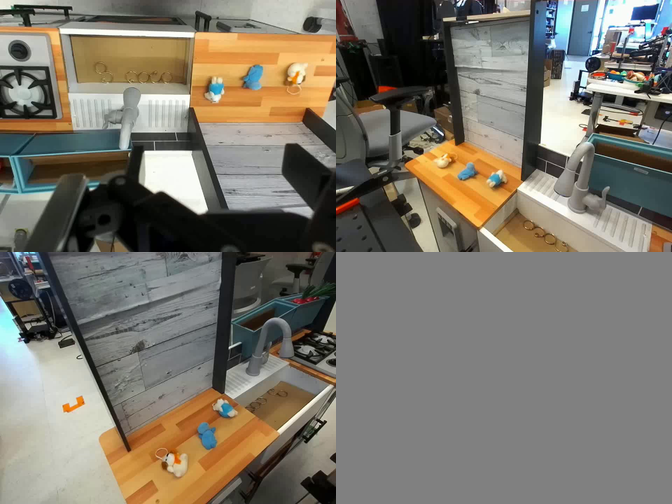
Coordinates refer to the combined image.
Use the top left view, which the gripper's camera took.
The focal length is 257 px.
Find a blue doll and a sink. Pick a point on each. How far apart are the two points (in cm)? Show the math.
Blue doll: at (253, 77), depth ≈ 67.4 cm
Sink: at (131, 50), depth ≈ 71.3 cm
Offset across the image ≈ 33.5 cm
Depth offset = 71.3 - 67.4 = 3.9 cm
Distance = sqrt(offset across the image^2 + depth offset^2) = sqrt(33.5^2 + 3.9^2) = 33.7 cm
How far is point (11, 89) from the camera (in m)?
0.649
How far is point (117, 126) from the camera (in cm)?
73.0
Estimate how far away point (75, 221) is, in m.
0.088
